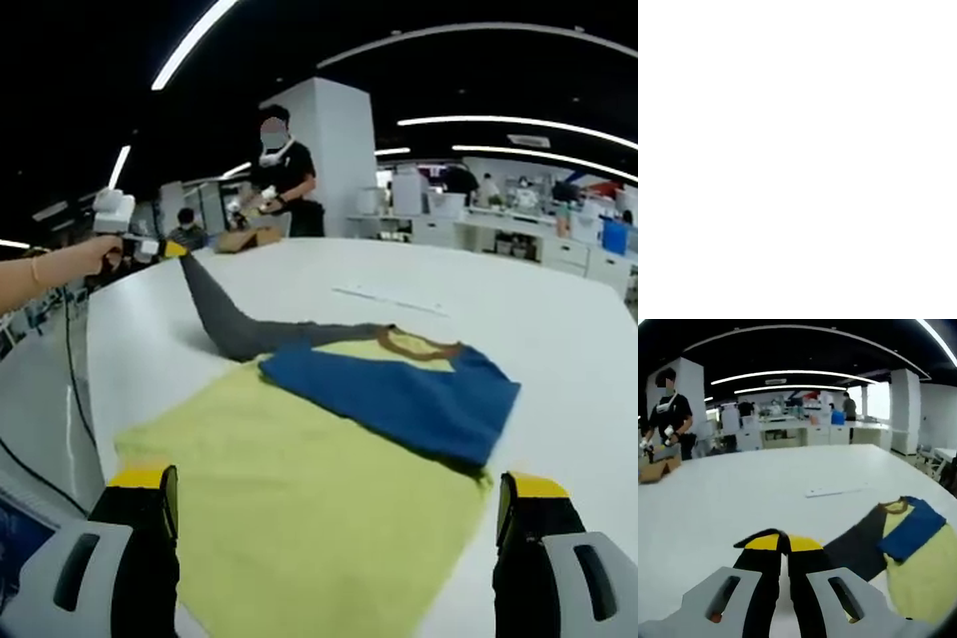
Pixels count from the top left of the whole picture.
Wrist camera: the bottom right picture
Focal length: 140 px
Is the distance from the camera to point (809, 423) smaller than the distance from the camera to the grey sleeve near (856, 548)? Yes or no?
no
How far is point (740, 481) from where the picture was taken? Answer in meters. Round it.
0.57 m
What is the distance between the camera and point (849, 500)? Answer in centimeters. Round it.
44 cm
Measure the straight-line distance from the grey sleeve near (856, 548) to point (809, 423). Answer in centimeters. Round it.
241 cm
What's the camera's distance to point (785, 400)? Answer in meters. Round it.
5.39 m
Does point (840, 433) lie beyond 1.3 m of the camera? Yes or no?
yes
